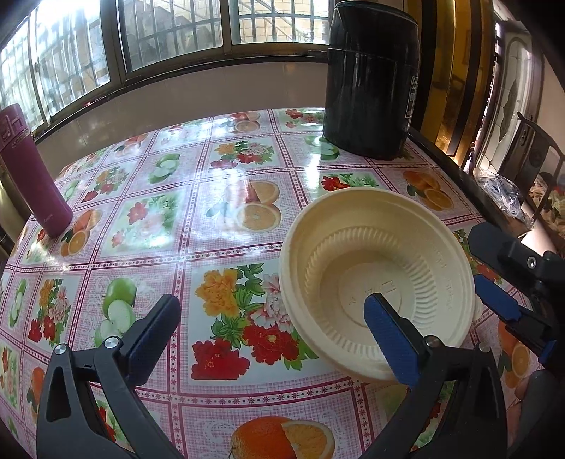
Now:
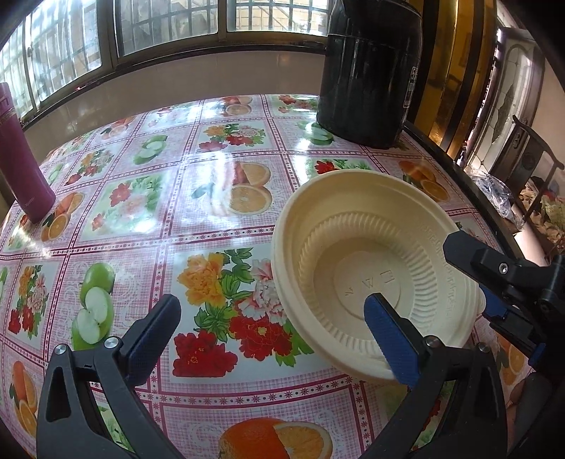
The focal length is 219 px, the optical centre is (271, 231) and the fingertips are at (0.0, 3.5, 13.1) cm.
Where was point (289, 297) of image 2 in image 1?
[294, 307]
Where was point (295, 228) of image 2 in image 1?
[301, 243]
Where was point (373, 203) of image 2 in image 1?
[375, 218]
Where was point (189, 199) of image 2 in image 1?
[203, 217]
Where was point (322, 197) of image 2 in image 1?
[327, 214]
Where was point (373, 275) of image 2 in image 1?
[376, 285]
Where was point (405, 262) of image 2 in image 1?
[407, 272]
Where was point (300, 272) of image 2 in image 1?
[306, 284]
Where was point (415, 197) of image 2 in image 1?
[416, 211]
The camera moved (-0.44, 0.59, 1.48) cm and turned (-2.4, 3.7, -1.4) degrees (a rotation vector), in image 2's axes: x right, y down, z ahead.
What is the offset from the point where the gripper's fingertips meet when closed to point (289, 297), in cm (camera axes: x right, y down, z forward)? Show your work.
Match in image 1: (294, 307)
Lens distortion: small
Without the rotation = (294, 307) rotated by (2.4, -3.7, 1.4) degrees = (278, 297)
Parallax in x = 278 - 289 = -11 px
Pixels from centre = 278 - 271 = 7 px
Depth = (focal length * move right - pixels from centre * move ahead) / parallax = (219 * (-0.44) - 7 * 1.48) / (-11) = (-96.36 - 10.36) / (-11) = -106.72 / (-11) = 9.7 cm
Right of the camera ~ 0.8 cm
Down from the camera ~ 3.1 cm
Offset = (right, down, depth) - fingertips = (0.8, 3.1, 9.7) - (0.0, 3.5, 13.1) = (0.8, -0.4, -3.4) cm
Between the fingers? maybe
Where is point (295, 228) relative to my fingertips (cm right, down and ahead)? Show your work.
Match in image 1: (301, 243)
Lens distortion: too large to triangulate
Estimated depth ~ 12.9 cm
Right of the camera = (x - centre x) * depth / focal length = (295 - 271) * 12.9 / 219 = 1.4 cm
Down from the camera = (y - centre y) * depth / focal length = (228 - 231) * 12.9 / 219 = -0.2 cm
Offset = (right, down, depth) - fingertips = (1.4, -0.2, 12.9) - (0.0, 3.5, 13.1) = (1.4, -3.7, -0.2) cm
Between the fingers? no
